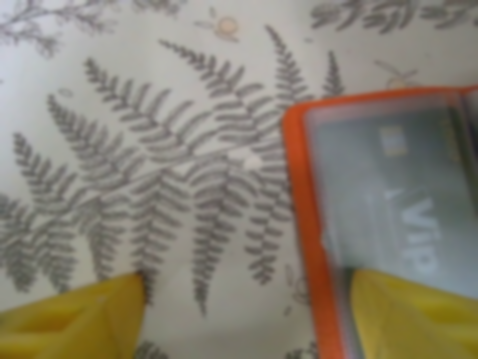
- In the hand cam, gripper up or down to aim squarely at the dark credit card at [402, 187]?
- Up
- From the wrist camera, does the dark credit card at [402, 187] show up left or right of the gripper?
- Right
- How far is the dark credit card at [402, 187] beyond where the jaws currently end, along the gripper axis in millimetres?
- Approximately 21mm
